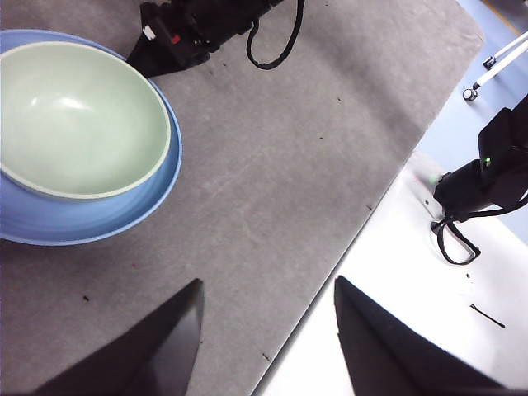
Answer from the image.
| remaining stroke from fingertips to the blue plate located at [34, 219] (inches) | 5.1 |
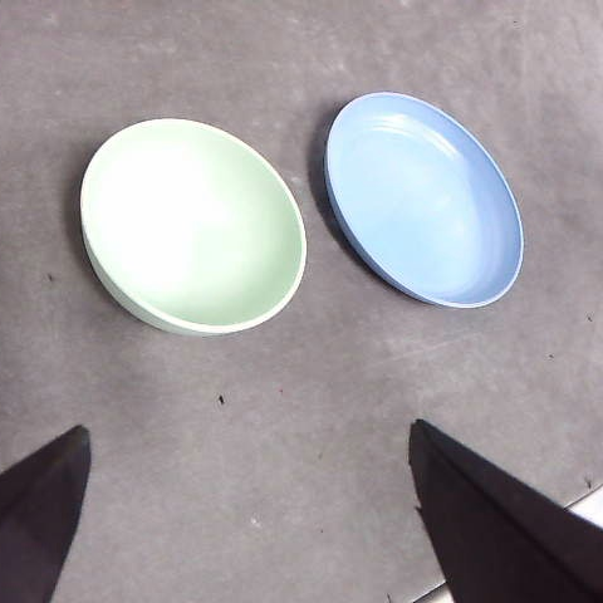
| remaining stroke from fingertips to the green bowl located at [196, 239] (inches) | 10.4 |
